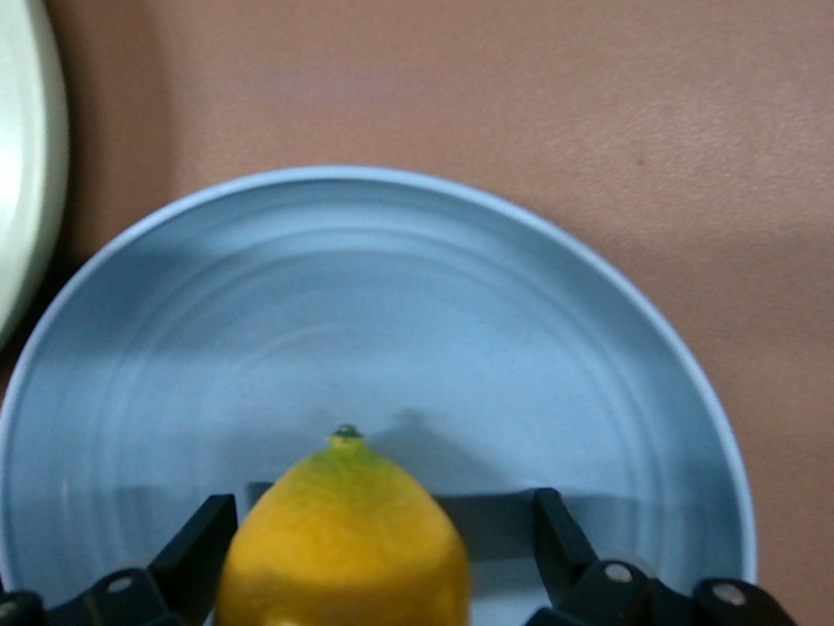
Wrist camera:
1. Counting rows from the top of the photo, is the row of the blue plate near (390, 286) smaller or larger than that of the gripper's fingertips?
Smaller
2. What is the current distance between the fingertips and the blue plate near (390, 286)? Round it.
7 cm
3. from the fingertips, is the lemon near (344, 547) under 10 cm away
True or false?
True
